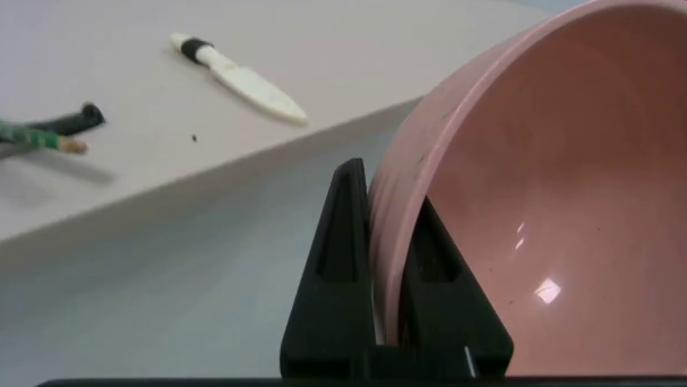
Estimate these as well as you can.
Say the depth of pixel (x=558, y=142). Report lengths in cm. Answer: 15.6 centimetres
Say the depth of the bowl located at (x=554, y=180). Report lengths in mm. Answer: 165 millimetres
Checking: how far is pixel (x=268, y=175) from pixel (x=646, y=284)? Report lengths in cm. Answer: 22.2 centimetres
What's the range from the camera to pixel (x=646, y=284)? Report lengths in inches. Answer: 6.0 inches
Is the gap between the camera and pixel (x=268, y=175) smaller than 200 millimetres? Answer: no
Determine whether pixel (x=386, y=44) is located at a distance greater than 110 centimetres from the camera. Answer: no
